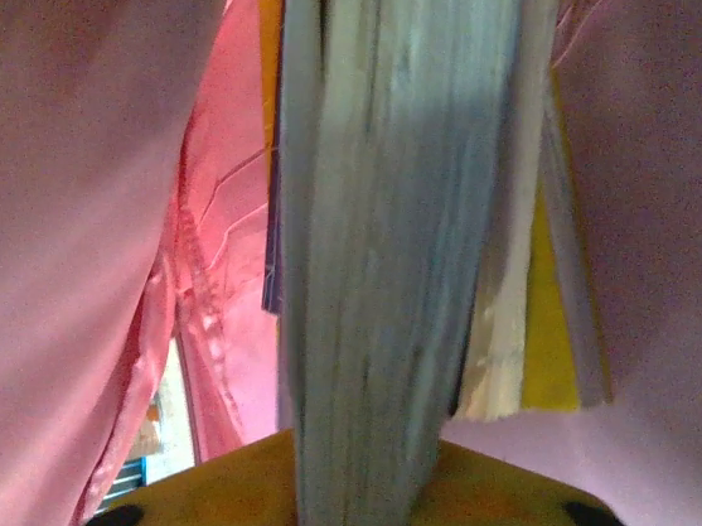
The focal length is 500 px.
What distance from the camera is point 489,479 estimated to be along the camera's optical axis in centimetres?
7.0

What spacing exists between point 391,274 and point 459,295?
1.0 centimetres

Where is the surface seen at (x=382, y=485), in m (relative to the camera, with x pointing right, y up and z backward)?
(0.004, -0.028, -0.062)

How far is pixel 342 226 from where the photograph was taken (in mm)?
58

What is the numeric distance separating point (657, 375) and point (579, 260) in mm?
28

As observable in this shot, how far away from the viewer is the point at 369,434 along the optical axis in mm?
61

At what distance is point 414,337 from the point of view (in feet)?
0.204

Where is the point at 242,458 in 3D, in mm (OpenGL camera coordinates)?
(-17, -31, -77)

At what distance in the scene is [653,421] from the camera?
0.102 metres

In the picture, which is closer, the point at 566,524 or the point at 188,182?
the point at 566,524

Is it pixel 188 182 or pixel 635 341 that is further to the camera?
pixel 188 182

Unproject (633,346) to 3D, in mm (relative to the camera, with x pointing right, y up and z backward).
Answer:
(60, -18, -105)

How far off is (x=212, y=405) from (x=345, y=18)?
272 millimetres

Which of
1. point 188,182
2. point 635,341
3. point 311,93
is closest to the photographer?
point 311,93

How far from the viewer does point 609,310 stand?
0.357 ft

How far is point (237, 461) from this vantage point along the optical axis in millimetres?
76

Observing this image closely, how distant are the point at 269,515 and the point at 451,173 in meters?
0.048

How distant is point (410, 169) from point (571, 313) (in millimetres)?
66

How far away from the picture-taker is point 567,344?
106 millimetres

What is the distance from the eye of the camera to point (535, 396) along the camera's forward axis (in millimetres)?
105

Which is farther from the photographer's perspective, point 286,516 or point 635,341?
point 635,341

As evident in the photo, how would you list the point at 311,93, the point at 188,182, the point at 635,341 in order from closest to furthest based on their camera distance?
the point at 311,93
the point at 635,341
the point at 188,182

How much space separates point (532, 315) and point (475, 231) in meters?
0.048
